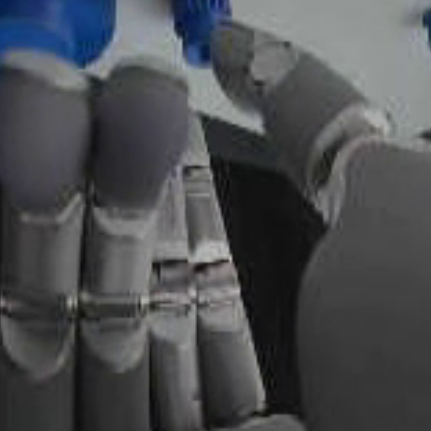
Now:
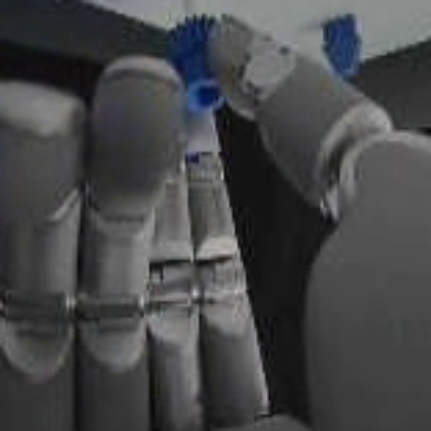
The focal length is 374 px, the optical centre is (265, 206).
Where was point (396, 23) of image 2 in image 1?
[419, 118]
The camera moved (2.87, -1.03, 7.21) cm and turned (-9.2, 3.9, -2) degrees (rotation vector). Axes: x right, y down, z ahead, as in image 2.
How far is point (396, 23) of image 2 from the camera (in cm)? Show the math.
Match in image 1: (419, 118)
Lens distortion: too large to triangulate
Estimated depth ≈ 20.3 cm
